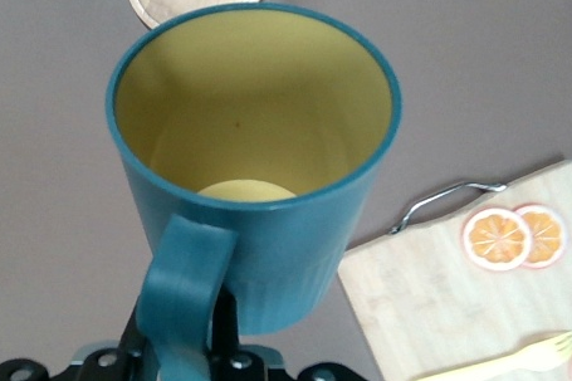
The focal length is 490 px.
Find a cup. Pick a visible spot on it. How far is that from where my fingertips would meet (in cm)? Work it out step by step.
Where the fingertips would meet: pixel (185, 343), depth ≈ 16.4 cm
Cup: pixel (254, 122), depth ≈ 19.4 cm
Forward = object depth - fingertip depth = 19.4 - 16.4 = 3.0 cm
Right of the fingertips ≈ 2.5 cm
Down from the fingertips ≈ -7.7 cm
Straight-line distance = √(forward² + right² + down²) = √(3.0² + 2.5² + (-7.7)²) = 8.6 cm
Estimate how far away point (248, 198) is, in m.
0.211
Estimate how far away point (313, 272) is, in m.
0.151
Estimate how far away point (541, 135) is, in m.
0.457
